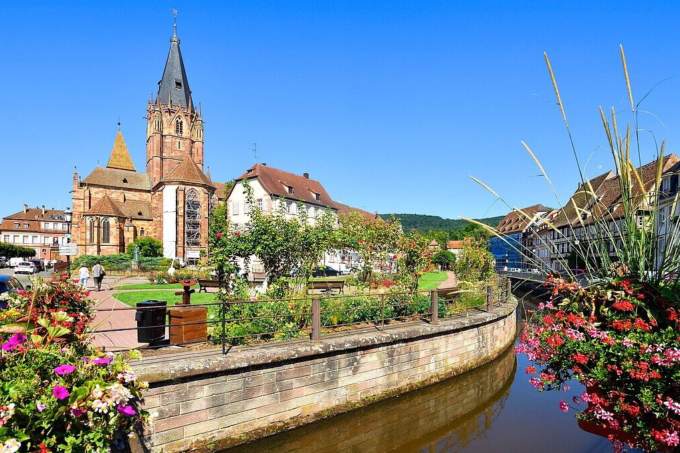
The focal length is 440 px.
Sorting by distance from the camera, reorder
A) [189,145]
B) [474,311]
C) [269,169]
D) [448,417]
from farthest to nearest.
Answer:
1. [189,145]
2. [269,169]
3. [474,311]
4. [448,417]

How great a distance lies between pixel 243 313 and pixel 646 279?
7881mm

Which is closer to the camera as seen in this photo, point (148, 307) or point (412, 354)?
point (148, 307)

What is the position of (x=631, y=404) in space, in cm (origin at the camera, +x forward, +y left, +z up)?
(313, -206, -126)

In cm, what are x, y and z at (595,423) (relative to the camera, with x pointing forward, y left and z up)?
(339, -196, -151)

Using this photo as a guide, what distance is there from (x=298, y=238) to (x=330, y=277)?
73.0ft

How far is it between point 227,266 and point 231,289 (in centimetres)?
61

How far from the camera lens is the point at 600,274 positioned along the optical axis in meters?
3.51

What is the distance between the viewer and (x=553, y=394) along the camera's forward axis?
11497mm

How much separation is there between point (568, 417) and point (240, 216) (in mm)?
40902

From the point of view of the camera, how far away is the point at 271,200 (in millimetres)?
45237

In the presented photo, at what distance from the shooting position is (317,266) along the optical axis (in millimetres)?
14538

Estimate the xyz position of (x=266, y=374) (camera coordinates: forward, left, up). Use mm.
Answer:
(7871, 1337, -2684)

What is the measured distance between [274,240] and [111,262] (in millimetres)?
40053

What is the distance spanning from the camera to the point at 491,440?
8.70 m

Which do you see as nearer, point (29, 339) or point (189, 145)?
point (29, 339)

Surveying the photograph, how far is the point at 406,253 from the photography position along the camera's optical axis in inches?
646

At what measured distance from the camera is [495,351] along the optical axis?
1454cm

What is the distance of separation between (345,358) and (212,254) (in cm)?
442

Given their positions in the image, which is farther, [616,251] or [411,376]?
[411,376]

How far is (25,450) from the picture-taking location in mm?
2949

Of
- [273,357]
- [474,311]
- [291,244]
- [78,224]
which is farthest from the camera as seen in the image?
[78,224]

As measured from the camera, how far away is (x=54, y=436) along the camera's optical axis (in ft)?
10.00
